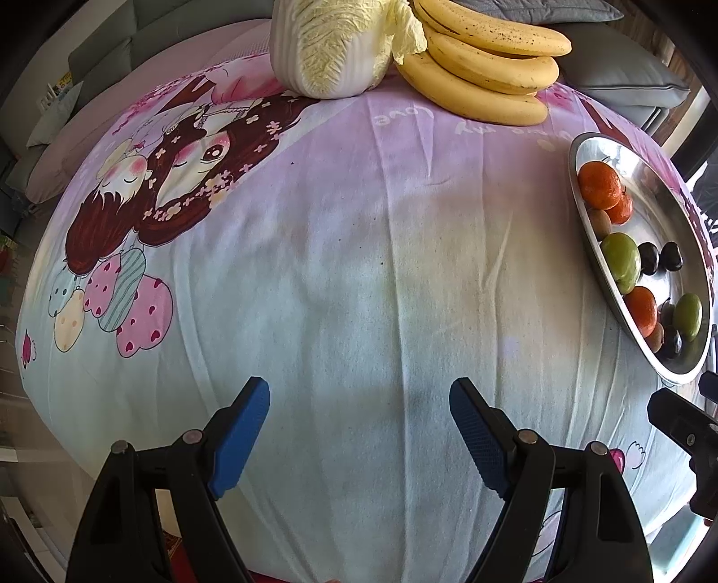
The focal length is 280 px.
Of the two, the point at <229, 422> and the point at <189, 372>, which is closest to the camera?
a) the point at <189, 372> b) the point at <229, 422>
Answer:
b) the point at <229, 422>
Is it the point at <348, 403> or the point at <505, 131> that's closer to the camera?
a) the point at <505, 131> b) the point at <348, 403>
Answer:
b) the point at <348, 403>
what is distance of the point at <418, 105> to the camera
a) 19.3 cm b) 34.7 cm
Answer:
a) 19.3 cm
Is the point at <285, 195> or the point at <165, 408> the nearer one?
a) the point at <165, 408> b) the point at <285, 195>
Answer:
a) the point at <165, 408>
